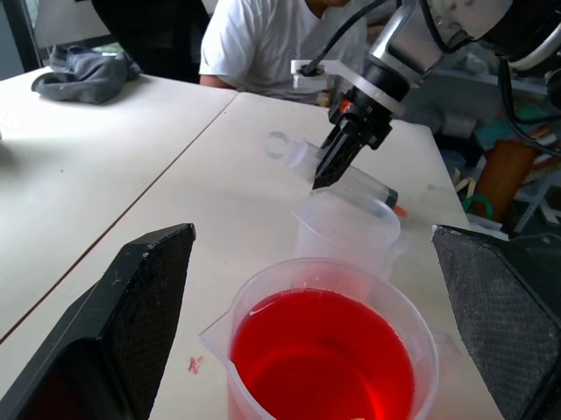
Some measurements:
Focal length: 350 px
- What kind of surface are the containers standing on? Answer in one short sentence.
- They are standing on a white tabletop.
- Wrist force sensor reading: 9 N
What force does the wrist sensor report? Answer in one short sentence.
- The wrist sensor reports a force of 9 N.
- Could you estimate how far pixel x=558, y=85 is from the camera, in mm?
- 275 mm.
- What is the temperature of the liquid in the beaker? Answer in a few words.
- Can't tell from the photo.
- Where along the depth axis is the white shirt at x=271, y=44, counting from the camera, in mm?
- 868 mm.
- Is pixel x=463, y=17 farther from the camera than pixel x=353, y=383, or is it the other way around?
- Pixel x=463, y=17.
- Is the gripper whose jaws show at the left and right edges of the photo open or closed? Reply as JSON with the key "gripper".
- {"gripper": "open"}
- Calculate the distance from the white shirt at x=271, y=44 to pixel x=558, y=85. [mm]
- 722 mm.
